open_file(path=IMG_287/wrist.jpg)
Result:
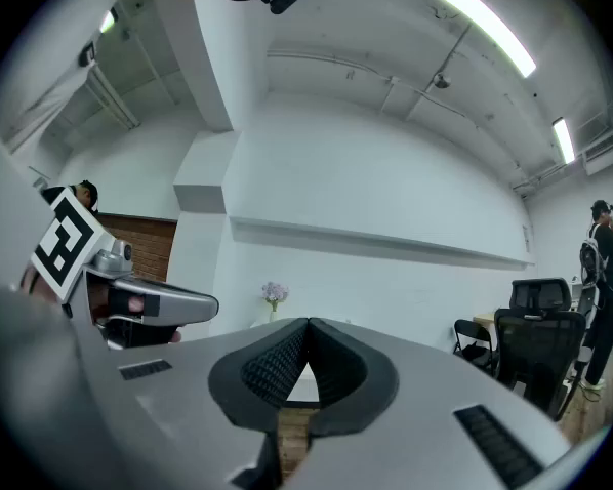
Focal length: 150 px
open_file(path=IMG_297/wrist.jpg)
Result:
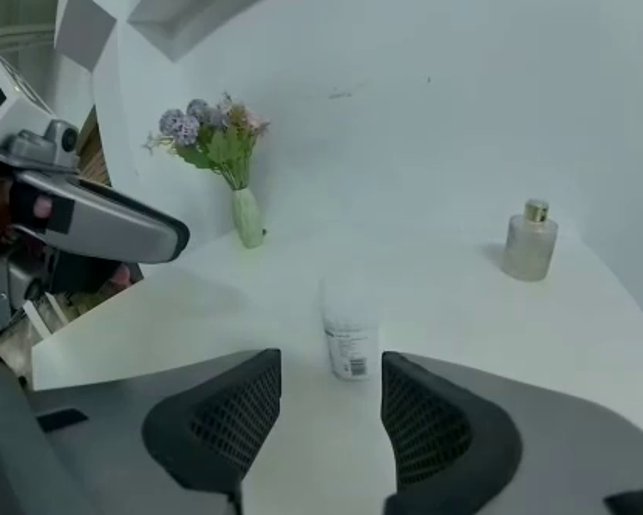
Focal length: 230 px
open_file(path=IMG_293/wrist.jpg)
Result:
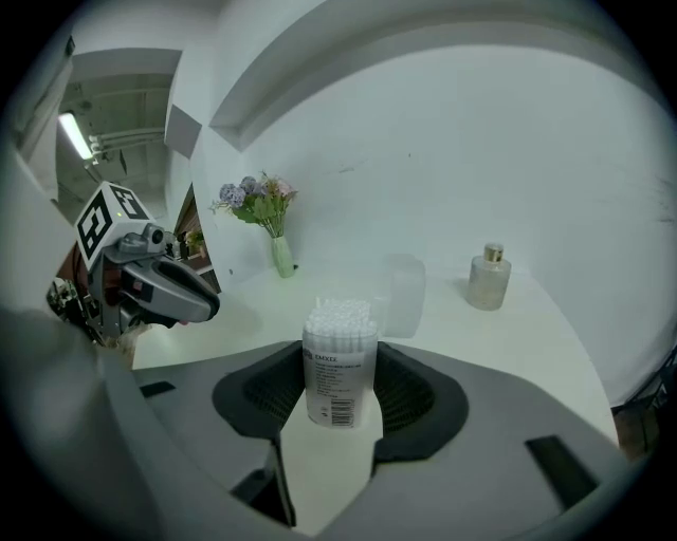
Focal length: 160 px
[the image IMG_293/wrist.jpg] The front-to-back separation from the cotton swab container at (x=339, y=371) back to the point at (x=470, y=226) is 0.220 m.
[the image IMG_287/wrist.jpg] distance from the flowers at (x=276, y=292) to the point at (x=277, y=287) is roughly 0.046 m
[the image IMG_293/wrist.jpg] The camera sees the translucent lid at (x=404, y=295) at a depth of 0.304 m.
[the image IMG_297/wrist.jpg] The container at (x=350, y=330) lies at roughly 0.167 m from the camera.
